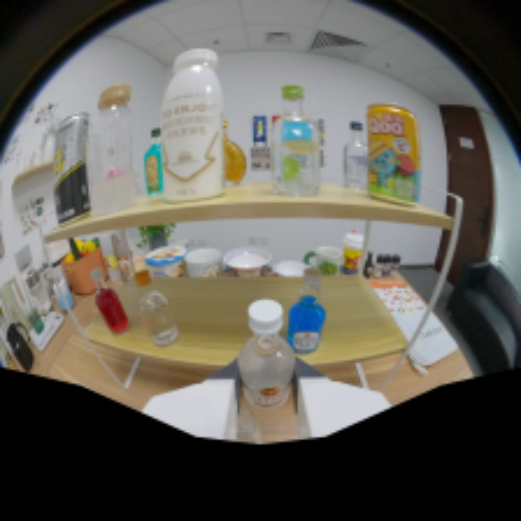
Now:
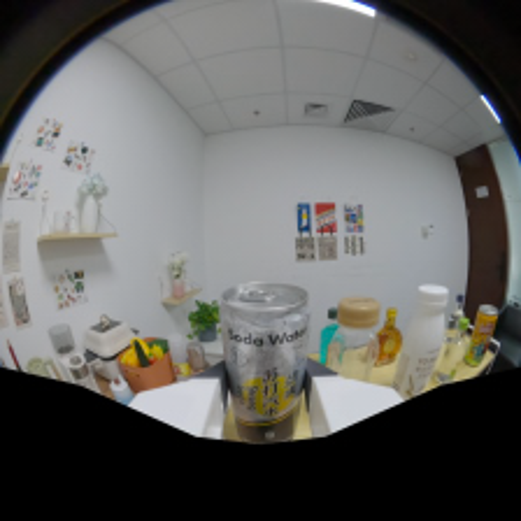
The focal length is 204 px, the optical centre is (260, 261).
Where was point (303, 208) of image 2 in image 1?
[259, 119]
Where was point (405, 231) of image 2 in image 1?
hidden
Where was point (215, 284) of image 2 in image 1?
hidden
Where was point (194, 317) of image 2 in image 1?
[143, 227]
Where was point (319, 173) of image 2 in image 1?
[279, 89]
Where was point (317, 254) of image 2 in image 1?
[273, 164]
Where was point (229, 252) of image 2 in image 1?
hidden
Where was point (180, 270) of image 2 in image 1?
hidden
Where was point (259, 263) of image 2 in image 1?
hidden
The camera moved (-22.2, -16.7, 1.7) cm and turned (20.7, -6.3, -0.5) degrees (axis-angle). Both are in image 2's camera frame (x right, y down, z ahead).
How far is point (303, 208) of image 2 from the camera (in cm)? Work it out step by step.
In image 1: (259, 119)
Lens distortion: too large to triangulate
Estimated depth: about 189.4 cm
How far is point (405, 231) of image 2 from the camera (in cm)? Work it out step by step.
In image 1: hidden, so can't triangulate
Estimated depth: about 177.8 cm
